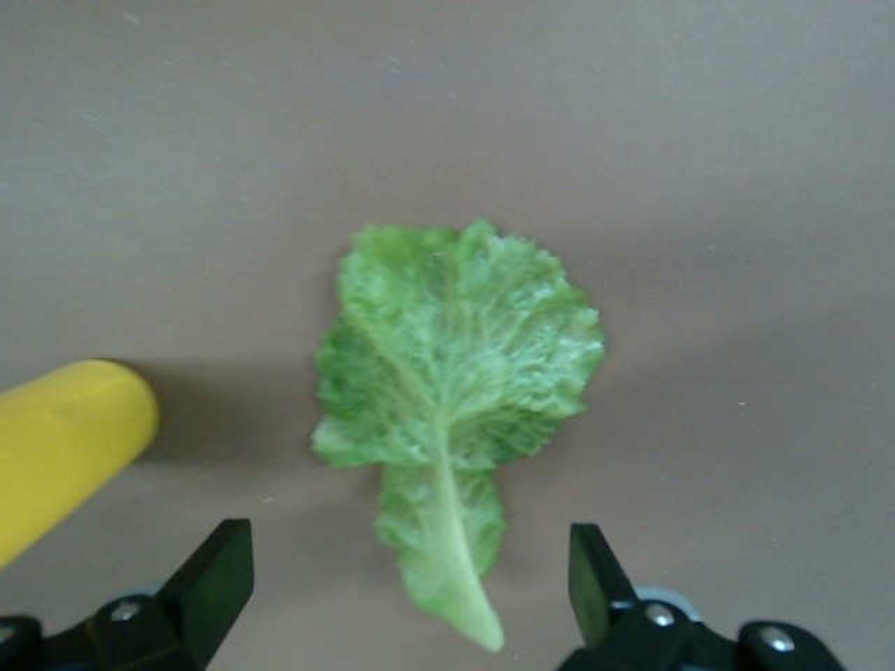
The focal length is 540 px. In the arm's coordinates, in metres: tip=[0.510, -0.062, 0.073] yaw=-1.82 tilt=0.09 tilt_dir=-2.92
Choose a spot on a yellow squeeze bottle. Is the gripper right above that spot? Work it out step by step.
Yellow squeeze bottle: pixel (81, 420)
Spot straight below the gripper: (417, 459)
Error right in the image ≈ -0.116 m
Error up in the image ≈ 0.028 m
Image right, in the arm's axes = (cos(yaw), sin(yaw)) = (cos(-1.82), sin(-1.82)) = (-0.247, -0.969)
Image up, in the arm's axes = (-sin(yaw), cos(yaw)) = (0.969, -0.247)
Move = error right × image right + error up × image up = -0.116 × (-0.247, -0.969) + 0.028 × (0.969, -0.247) = (0.056, 0.105) m
New position = tip + move = (0.510, -0.062) + (0.056, 0.105) = (0.566, 0.043) m
Length of the move = √(0.056² + 0.105²) = 0.119 m
Lined up (within 0.02 m)? 0.119 ≥ 0.02, so no
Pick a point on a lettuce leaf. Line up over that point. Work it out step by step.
Lettuce leaf: pixel (462, 350)
Spot straight below the gripper: (417, 459)
Error right in the image ≈ 0.019 m
Error up in the image ≈ 0.044 m
Image right, in the arm's axes = (cos(yaw), sin(yaw)) = (cos(-1.82), sin(-1.82)) = (-0.247, -0.969)
Image up, in the arm's axes = (-sin(yaw), cos(yaw)) = (0.969, -0.247)
Move = error right × image right + error up × image up = 0.019 × (-0.247, -0.969) + 0.044 × (0.969, -0.247) = (0.038, -0.029) m
New position = tip + move = (0.510, -0.062) + (0.038, -0.029) = (0.548, -0.091) m
Length of the move = √(0.038² + (-0.029)²) = 0.048 m
Already lined up (within 0.02 m)? 0.048 ≥ 0.02, so no
